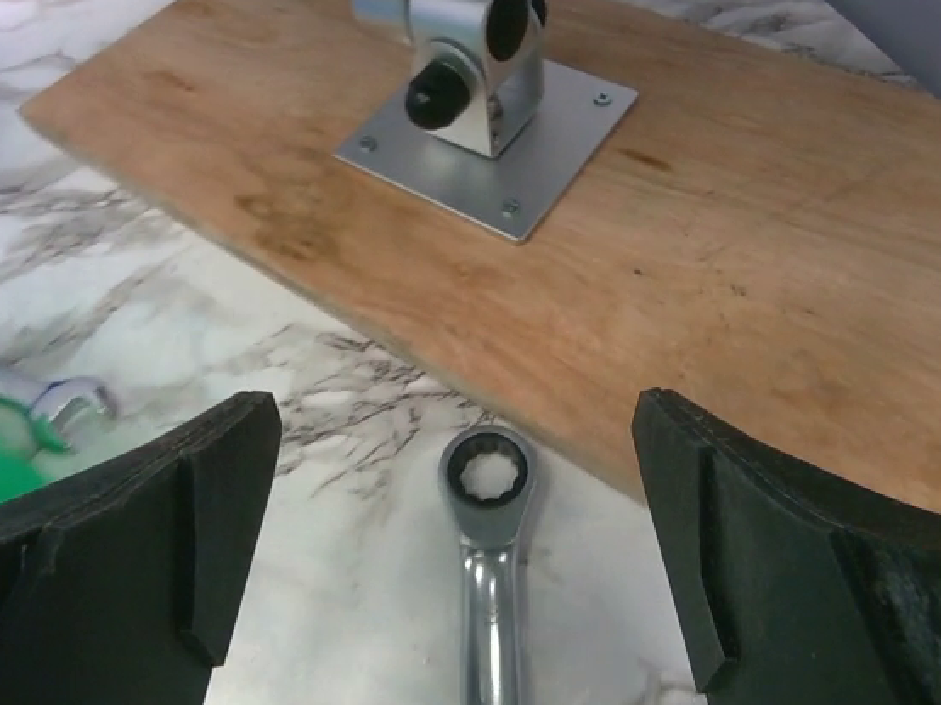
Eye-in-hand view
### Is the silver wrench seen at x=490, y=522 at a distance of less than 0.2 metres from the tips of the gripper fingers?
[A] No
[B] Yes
[B]

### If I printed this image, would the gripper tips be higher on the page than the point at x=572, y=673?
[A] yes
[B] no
[A]

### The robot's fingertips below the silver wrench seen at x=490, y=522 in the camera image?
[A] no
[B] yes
[A]

